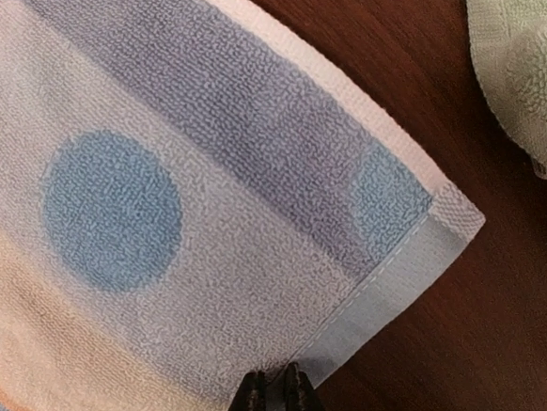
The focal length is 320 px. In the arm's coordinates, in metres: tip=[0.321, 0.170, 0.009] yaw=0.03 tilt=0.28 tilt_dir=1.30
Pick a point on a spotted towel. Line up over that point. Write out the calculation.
Spotted towel: pixel (202, 228)
Where the gripper would land: (276, 385)
Error right in the image ≈ -0.018 m
Error up in the image ≈ 0.052 m
Image right, in the arm's axes = (cos(yaw), sin(yaw)) = (cos(0.03), sin(0.03)) = (1.000, 0.030)
Image up, in the arm's axes = (-sin(yaw), cos(yaw)) = (-0.030, 1.000)
Move = error right × image right + error up × image up = -0.018 × (1.000, 0.030) + 0.052 × (-0.030, 1.000) = (-0.020, 0.051) m
Goal = tip + move = (0.321, 0.170) + (-0.020, 0.051) = (0.301, 0.221) m
Distance to move = √((-0.020)² + 0.051²) = 0.055 m
Lined up before moving (within 0.02 m)? 0.055 ≥ 0.02, so no
